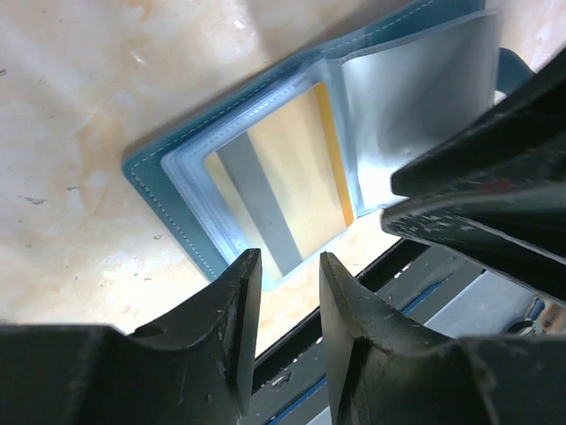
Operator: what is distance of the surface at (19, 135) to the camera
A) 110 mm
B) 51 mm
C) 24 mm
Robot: A) 110 mm
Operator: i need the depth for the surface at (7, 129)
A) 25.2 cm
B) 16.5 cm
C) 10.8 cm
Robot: C) 10.8 cm
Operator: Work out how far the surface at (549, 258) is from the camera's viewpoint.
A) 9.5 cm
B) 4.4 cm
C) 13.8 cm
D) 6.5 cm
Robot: C) 13.8 cm
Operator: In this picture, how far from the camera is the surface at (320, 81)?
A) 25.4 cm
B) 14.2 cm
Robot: B) 14.2 cm
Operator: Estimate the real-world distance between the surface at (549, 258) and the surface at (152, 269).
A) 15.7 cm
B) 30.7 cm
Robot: A) 15.7 cm
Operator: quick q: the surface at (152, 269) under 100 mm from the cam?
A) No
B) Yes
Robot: A) No
